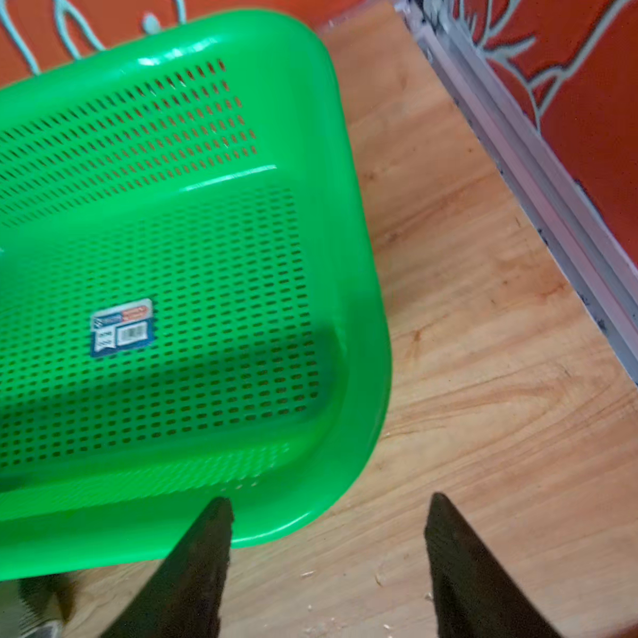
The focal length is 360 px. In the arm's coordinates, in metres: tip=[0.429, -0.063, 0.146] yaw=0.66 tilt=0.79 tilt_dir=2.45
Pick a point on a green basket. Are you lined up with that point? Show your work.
Green basket: at (112, 344)
Spot straight below the gripper: (353, 493)
Gap right in the image ≈ -0.202 m
Gap up in the image ≈ 0.078 m
Image right, in the arm's axes = (cos(yaw), sin(yaw)) = (cos(0.66), sin(0.66)) = (0.790, 0.613)
Image up, in the arm's axes = (-sin(yaw), cos(yaw)) = (-0.613, 0.790)
Move = gap right * image right + gap up * image up = -0.202 * (0.790, 0.613) + 0.078 * (-0.613, 0.790) = (-0.207, -0.062) m
Goal = tip + move = (0.429, -0.063) + (-0.207, -0.062) = (0.222, -0.125) m
Distance to move = sqrt((-0.207)^2 + (-0.062)^2) = 0.216 m
Lined up (within 0.02 m)? 0.216 >= 0.02, so no
